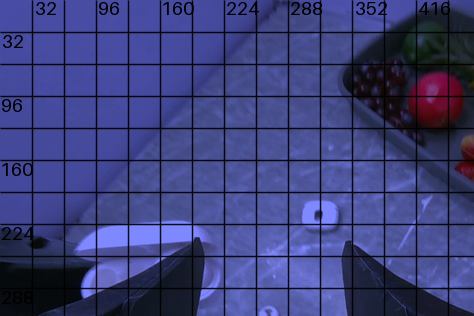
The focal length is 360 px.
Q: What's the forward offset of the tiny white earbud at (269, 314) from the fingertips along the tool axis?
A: 4.8 in
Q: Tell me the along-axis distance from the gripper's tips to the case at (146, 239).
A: 0.5 in
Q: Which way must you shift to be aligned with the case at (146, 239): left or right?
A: left
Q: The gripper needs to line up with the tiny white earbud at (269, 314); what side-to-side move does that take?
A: 0.6 in left
